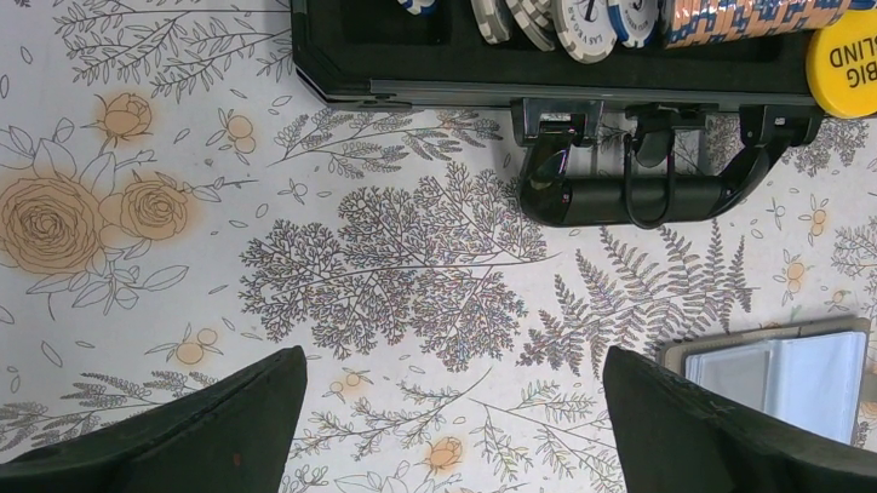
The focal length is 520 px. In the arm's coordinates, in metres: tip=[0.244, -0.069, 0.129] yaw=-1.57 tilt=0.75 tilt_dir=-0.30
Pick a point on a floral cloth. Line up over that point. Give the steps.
Floral cloth: at (397, 279)
Spot straight below the gripper: (396, 296)
Gap right in the picture ≈ 0.000 m
Gap up in the picture ≈ 0.008 m
Picture right, in the arm's axes = (cos(yaw), sin(yaw)) = (cos(-1.57), sin(-1.57)) = (0.001, -1.000)
Picture up, in the arm's axes = (-sin(yaw), cos(yaw)) = (1.000, 0.001)
Move = gap right · picture right + gap up · picture up = 0.000 · (0.001, -1.000) + 0.008 · (1.000, 0.001) = (0.008, 0.000) m
Goal = tip + move = (0.244, -0.069) + (0.008, 0.000) = (0.252, -0.069) m
Distance to move = √(0.008² + 0.000²) = 0.008 m
Lined up to begin with (within 0.02 m)? 0.008 < 0.02, so yes
